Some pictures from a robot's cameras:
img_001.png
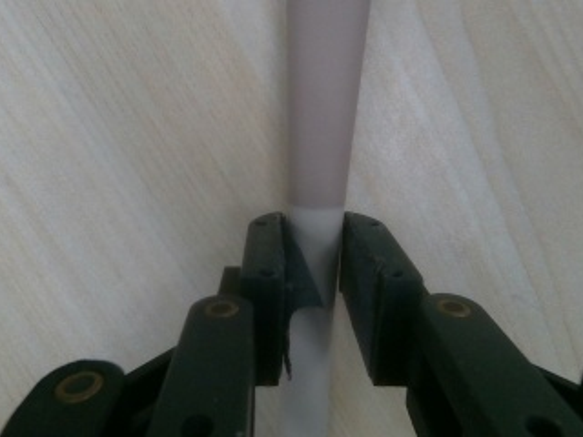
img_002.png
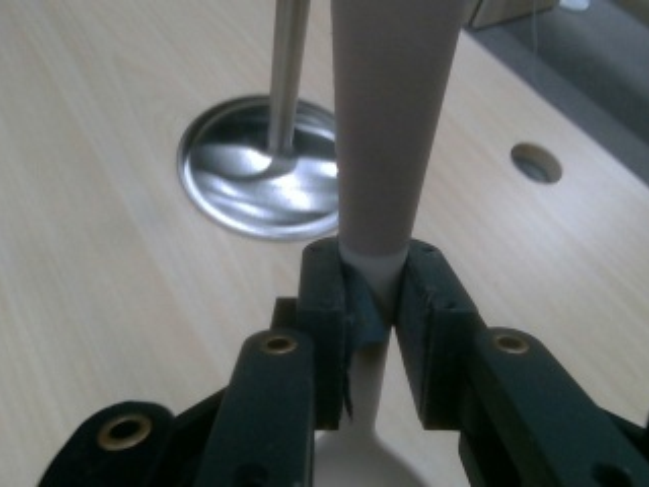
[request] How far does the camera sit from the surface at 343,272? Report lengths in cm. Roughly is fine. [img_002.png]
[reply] 9
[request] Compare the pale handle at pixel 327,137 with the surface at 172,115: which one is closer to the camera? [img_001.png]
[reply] pale handle at pixel 327,137
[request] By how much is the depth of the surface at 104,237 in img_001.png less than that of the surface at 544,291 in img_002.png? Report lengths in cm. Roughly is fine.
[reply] 19
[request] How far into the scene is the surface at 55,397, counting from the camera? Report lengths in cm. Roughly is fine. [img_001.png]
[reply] 5
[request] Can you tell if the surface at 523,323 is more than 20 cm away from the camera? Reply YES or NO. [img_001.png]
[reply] NO
